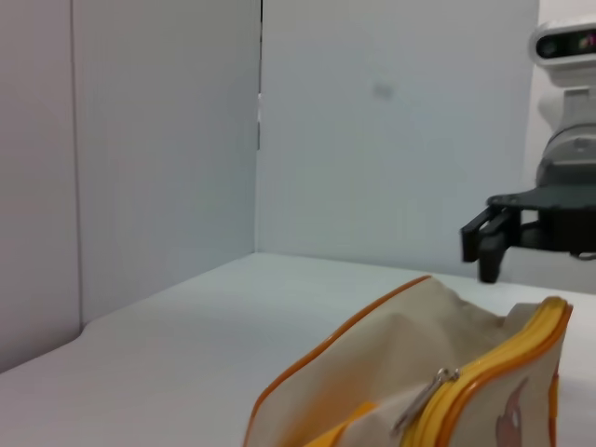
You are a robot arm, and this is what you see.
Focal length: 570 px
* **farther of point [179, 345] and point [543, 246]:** Point [179, 345].
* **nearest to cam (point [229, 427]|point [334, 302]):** Point [229, 427].
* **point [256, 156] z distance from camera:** 91 cm.
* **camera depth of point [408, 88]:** 82 cm.
